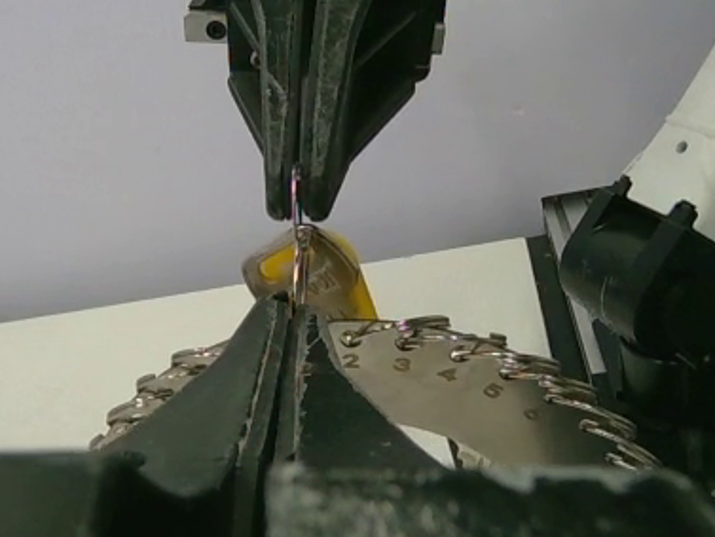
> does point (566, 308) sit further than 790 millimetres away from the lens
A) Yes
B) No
B)
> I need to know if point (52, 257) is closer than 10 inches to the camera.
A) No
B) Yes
A)
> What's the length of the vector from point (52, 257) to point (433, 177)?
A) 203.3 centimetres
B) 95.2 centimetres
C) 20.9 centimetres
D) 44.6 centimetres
D)
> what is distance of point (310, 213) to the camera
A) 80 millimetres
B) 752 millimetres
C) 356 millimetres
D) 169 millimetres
D)
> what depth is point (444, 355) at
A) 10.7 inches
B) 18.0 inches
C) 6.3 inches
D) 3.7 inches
C)
